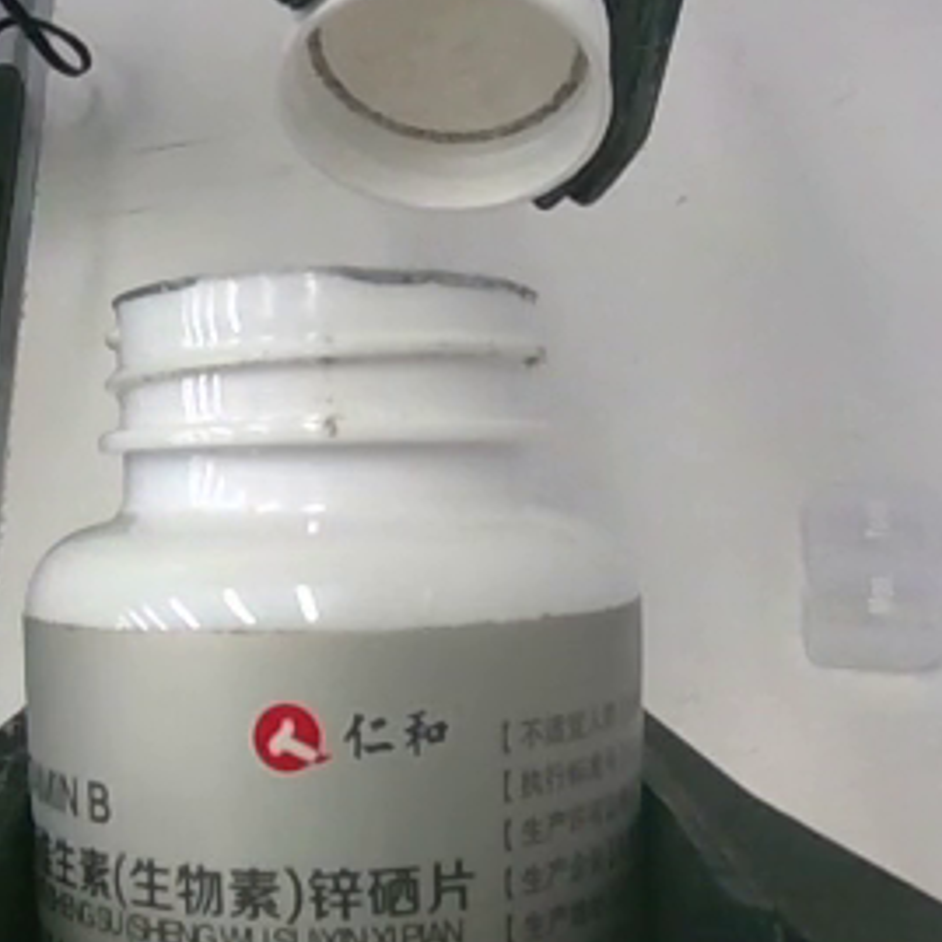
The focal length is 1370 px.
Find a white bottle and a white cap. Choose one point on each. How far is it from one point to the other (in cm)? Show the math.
White bottle: pixel (334, 677), depth ≈ 9.0 cm
White cap: pixel (442, 82), depth ≈ 16.3 cm
Gap across the image ≈ 6.6 cm
Depth gap = 16.3 - 9.0 = 7.3 cm
Total distance = √(gap across the image² + depth gap²) = √(6.6² + 7.3²) = 9.8 cm
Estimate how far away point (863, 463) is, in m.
0.460
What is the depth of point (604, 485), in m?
0.471
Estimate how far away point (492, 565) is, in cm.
9.5
